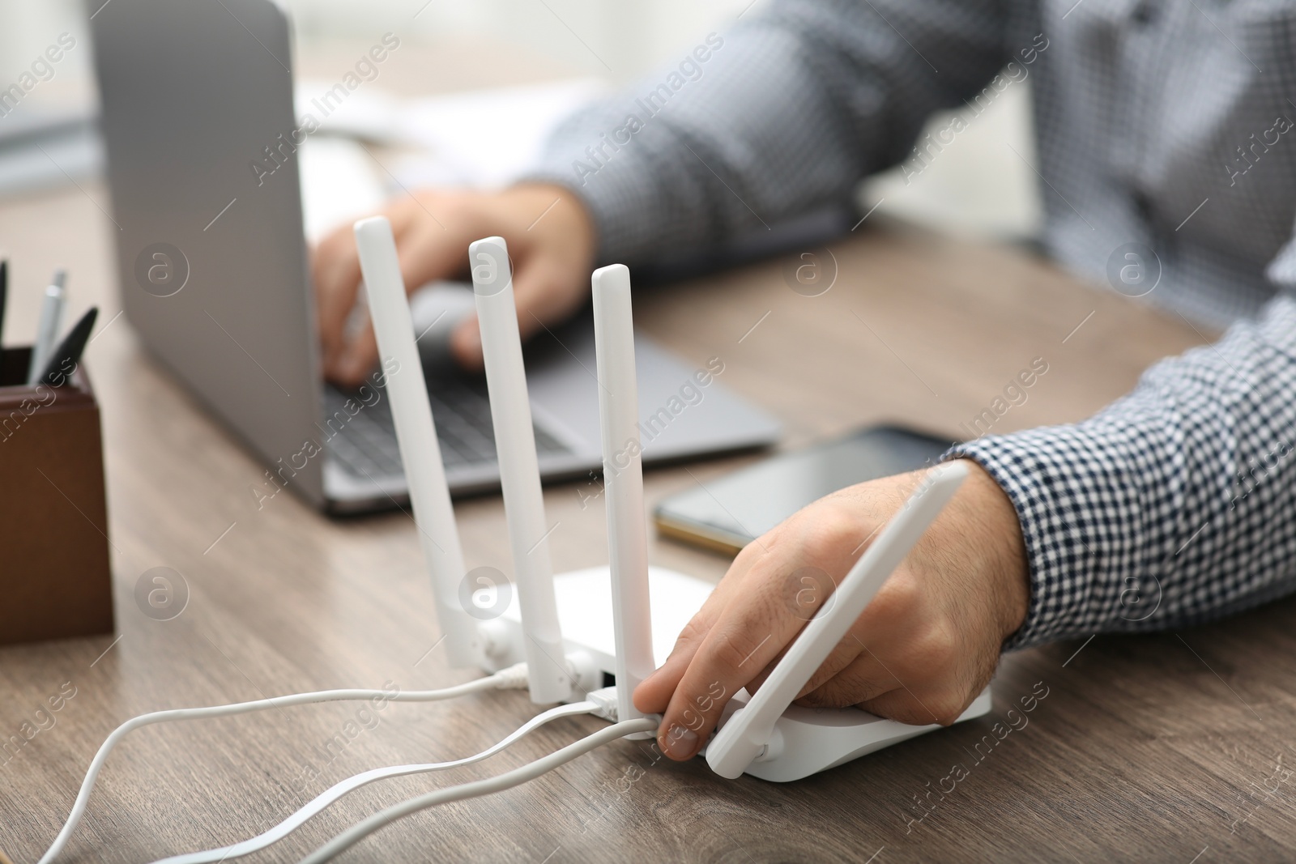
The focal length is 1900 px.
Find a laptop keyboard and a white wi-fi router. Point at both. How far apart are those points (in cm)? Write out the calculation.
Laptop keyboard: at (449, 416), depth ~ 86.1 cm
White wi-fi router: at (630, 589), depth ~ 60.9 cm
Offset across the image ~ 10.2 cm
Depth offset = 86.1 - 60.9 = 25.2 cm
Straight-line distance = sqrt(offset across the image**2 + depth offset**2) = sqrt(10.2**2 + 25.2**2) = 27.2 cm
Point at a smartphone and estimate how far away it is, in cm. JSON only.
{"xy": [790, 486], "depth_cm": 78.4}
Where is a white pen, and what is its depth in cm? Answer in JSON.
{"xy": [47, 326], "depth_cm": 71.6}
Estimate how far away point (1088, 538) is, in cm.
67.4
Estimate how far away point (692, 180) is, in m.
1.062
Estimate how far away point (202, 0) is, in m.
0.775
